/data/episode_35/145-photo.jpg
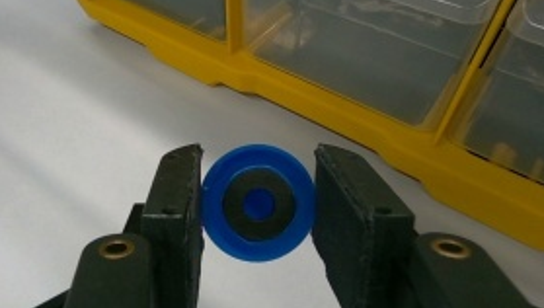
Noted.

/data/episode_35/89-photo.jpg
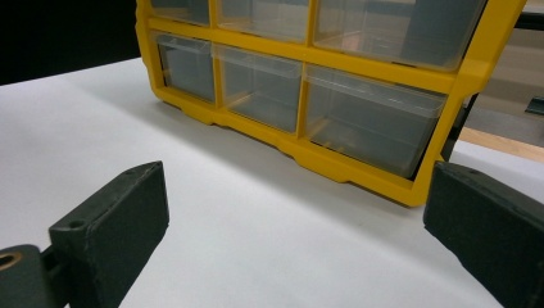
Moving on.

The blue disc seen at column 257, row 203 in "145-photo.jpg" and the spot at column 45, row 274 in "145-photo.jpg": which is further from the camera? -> The spot at column 45, row 274 in "145-photo.jpg".
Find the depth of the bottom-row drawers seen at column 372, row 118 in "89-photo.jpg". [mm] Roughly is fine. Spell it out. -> Two hundred forty-six millimetres.
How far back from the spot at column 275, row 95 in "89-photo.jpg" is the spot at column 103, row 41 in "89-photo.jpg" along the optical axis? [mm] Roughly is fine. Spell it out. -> Eight hundred seventy-eight millimetres.
